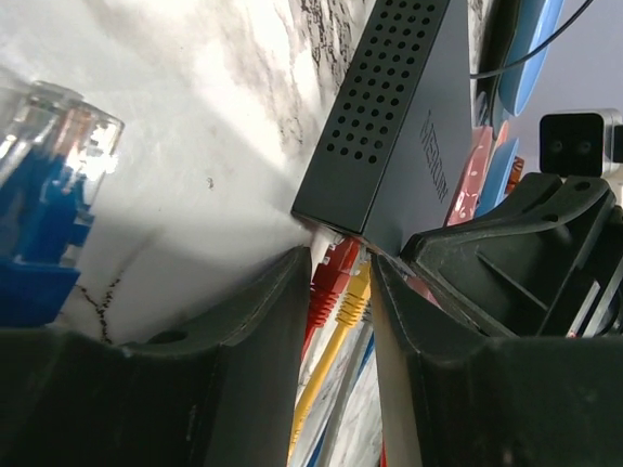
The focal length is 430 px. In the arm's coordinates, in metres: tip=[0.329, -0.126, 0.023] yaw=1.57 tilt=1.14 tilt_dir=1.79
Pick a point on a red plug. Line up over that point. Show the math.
Red plug: pixel (338, 261)
Where the gripper would land: (331, 265)
Error right in the picture ~ 0.004 m
Error up in the picture ~ -0.001 m
Picture right, in the arm's axes = (cos(yaw), sin(yaw)) = (cos(1.57), sin(1.57)) = (0.001, 1.000)
Picture up, in the arm's axes = (-sin(yaw), cos(yaw)) = (-1.000, 0.001)
Move = error right * picture right + error up * picture up = 0.004 * (0.001, 1.000) + (-0.001) * (-1.000, 0.001) = (0.001, 0.004) m
New position = tip + move = (0.329, -0.126) + (0.001, 0.004) = (0.330, -0.122) m
Length of the move = sqrt(0.001**2 + 0.004**2) = 0.004 m
Lined up before moving (within 0.02 m)? 0.004 < 0.02, so yes
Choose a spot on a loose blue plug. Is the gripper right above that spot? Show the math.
Loose blue plug: pixel (43, 196)
Where the gripper would land: (331, 265)
Error right in the picture ~ -0.070 m
Error up in the picture ~ 0.076 m
Picture right, in the arm's axes = (cos(yaw), sin(yaw)) = (cos(1.57), sin(1.57)) = (0.001, 1.000)
Picture up, in the arm's axes = (-sin(yaw), cos(yaw)) = (-1.000, 0.001)
Move = error right * picture right + error up * picture up = -0.070 * (0.001, 1.000) + 0.076 * (-1.000, 0.001) = (-0.076, -0.070) m
New position = tip + move = (0.329, -0.126) + (-0.076, -0.070) = (0.253, -0.196) m
Length of the move = sqrt((-0.076)**2 + (-0.070)**2) = 0.103 m
Lined up (within 0.02 m)? 0.103 >= 0.02, so no
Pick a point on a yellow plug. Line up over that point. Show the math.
Yellow plug: pixel (354, 302)
Where the gripper would land: (331, 265)
Error right in the picture ~ 0.020 m
Error up in the picture ~ -0.043 m
Picture right, in the arm's axes = (cos(yaw), sin(yaw)) = (cos(1.57), sin(1.57)) = (0.001, 1.000)
Picture up, in the arm's axes = (-sin(yaw), cos(yaw)) = (-1.000, 0.001)
Move = error right * picture right + error up * picture up = 0.020 * (0.001, 1.000) + (-0.043) * (-1.000, 0.001) = (0.043, 0.020) m
New position = tip + move = (0.329, -0.126) + (0.043, 0.020) = (0.372, -0.106) m
Length of the move = sqrt(0.043**2 + 0.020**2) = 0.047 m
Lined up before moving (within 0.02 m)? 0.047 >= 0.02, so no
